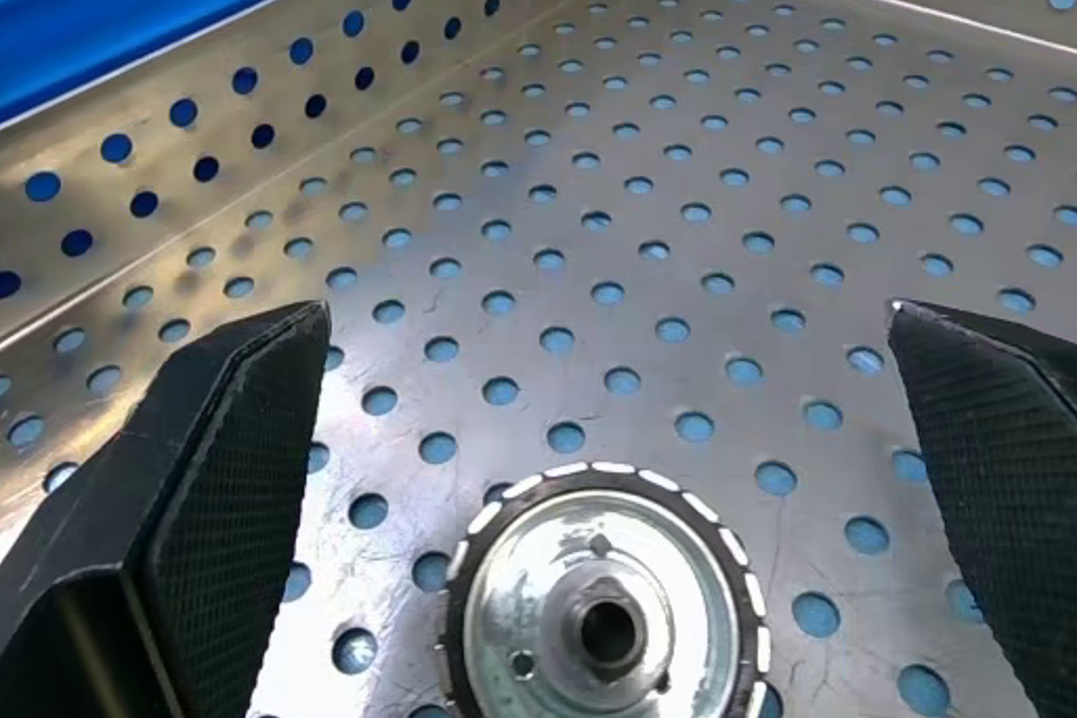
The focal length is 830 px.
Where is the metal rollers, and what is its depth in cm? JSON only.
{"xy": [603, 622], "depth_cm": 10.7}
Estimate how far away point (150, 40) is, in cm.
16.9
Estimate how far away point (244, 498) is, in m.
0.073
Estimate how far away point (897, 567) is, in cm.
11.9
